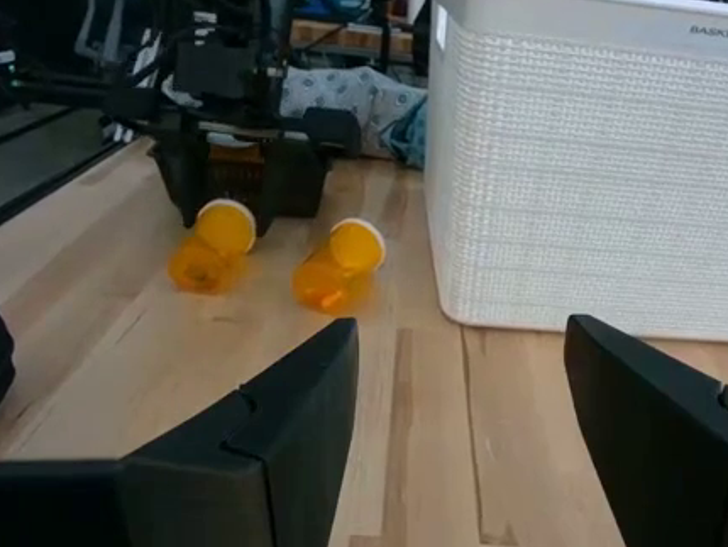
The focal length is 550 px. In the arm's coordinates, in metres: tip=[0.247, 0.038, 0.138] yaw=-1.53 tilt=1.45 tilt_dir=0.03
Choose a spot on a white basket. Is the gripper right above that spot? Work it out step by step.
White basket: pixel (698, 163)
Going straight down, the gripper lands: below the image
Error right in the image ≈ 0.154 m
Error up in the image ≈ 0.219 m
Image right, in the arm's axes = (cos(yaw), sin(yaw)) = (cos(-1.53), sin(-1.53)) = (0.041, -0.999)
Image up, in the arm's axes = (-sin(yaw), cos(yaw)) = (0.999, 0.041)
Move = error right × image right + error up × image up = 0.154 × (0.041, -0.999) + 0.219 × (0.999, 0.041) = (0.225, -0.145) m
New position = tip + move = (0.247, 0.038) + (0.225, -0.145) = (0.472, -0.107) m
Distance to move = √(0.225² + (-0.145)²) = 0.268 m
Lined up (within 0.02 m)? 0.268 ≥ 0.02, so no
